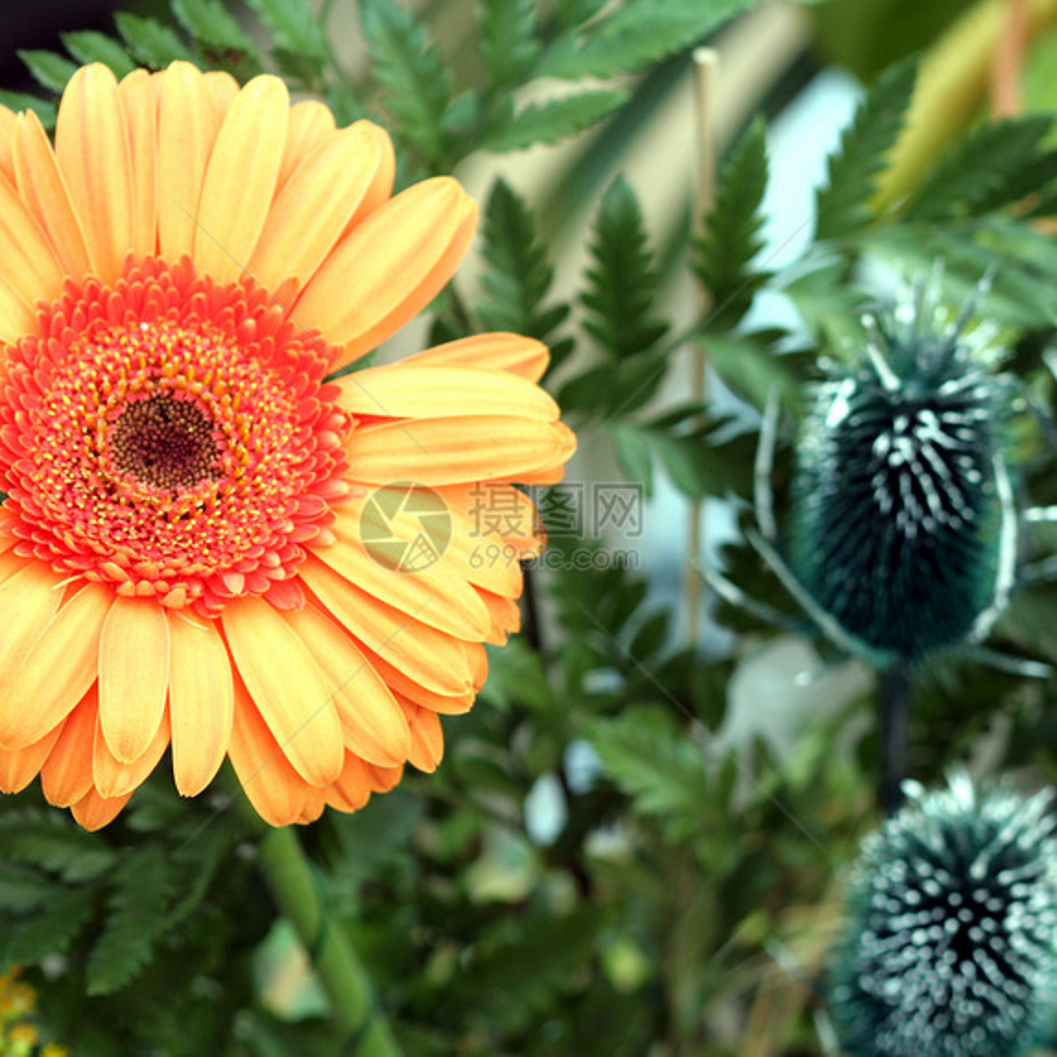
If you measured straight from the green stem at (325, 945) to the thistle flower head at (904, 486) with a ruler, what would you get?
10.8 centimetres.
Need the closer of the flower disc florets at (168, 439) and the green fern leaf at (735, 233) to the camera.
The flower disc florets.
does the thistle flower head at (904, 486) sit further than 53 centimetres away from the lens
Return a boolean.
False
